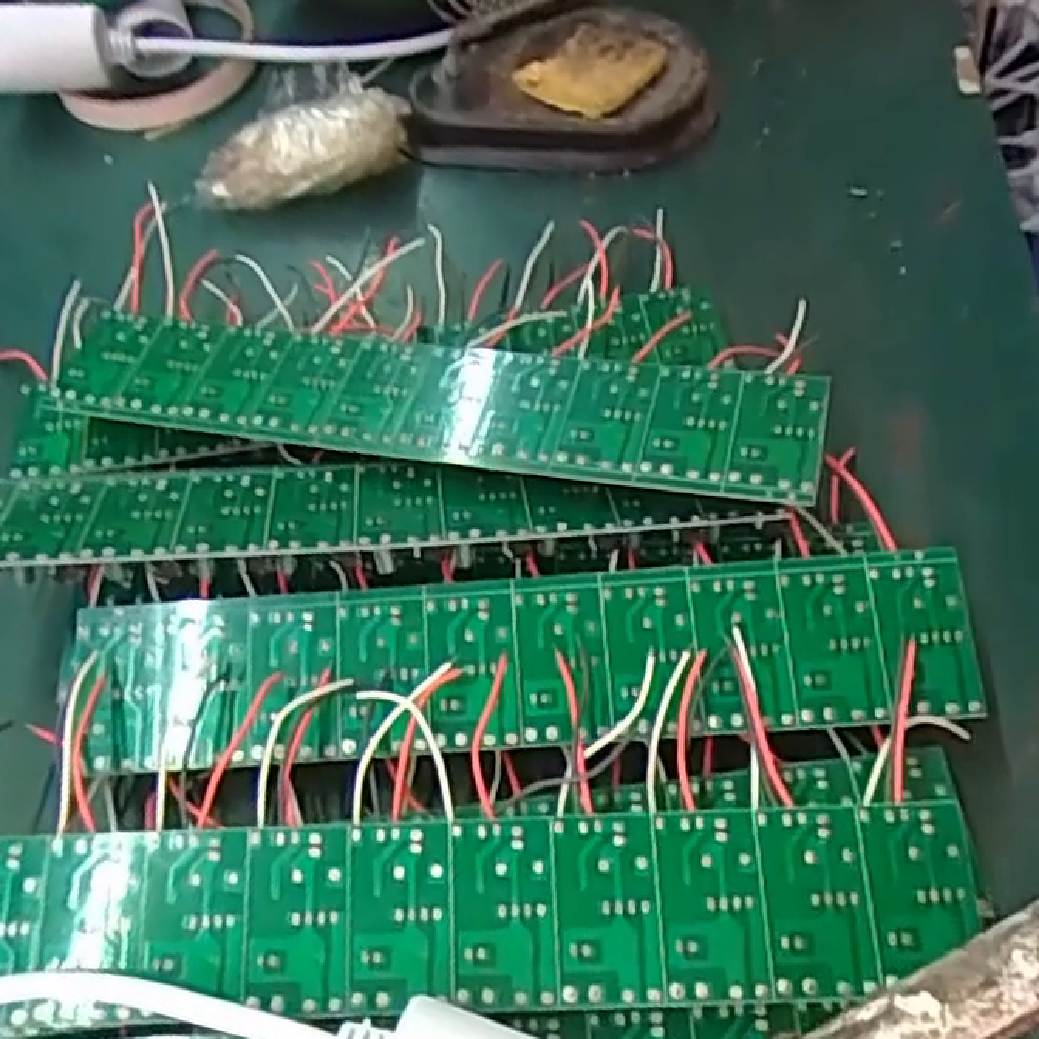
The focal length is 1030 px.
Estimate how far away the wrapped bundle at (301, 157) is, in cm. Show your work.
Endpoints: (196, 179), (406, 126)
True size ~ 7.3 cm
Size in pixels = sqrt((406 - 196)**2 + (179 - 126)**2) = 217 px
Depth = focal length * true size / size in pixels = 1030 * 7.3 / 217 = 34.6 cm
